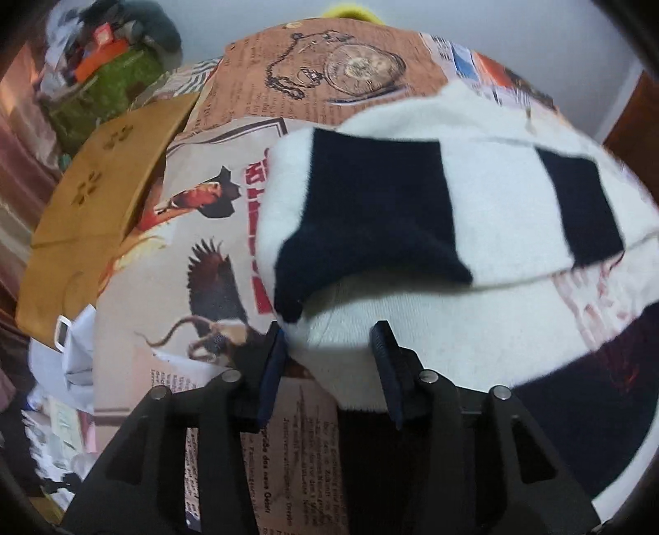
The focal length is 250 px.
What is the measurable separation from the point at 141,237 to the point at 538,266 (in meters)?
0.276

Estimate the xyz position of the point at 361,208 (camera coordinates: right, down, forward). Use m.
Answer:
(0.018, -0.033, 0.145)

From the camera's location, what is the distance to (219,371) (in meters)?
0.112

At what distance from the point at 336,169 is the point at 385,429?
0.509 ft

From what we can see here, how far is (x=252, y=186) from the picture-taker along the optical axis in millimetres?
204

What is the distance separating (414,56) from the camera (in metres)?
0.324

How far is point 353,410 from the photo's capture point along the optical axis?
0.352 feet

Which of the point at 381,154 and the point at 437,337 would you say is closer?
the point at 437,337

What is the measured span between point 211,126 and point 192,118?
8.5 centimetres

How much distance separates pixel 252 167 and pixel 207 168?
48 millimetres

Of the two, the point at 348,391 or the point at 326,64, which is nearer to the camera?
the point at 348,391

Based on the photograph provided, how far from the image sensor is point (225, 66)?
0.326 meters

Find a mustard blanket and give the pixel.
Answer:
(95, 198)

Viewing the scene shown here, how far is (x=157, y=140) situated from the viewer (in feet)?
0.995

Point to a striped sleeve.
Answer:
(383, 214)

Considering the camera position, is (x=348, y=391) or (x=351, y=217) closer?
(x=348, y=391)

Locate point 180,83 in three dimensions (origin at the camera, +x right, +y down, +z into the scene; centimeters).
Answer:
(-39.8, -48.1, 44.9)

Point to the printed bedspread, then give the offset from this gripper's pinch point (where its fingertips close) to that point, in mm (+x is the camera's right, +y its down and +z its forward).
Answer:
(198, 255), offset (-86, -41, 19)

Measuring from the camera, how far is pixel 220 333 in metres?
0.123

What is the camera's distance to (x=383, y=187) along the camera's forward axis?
152mm
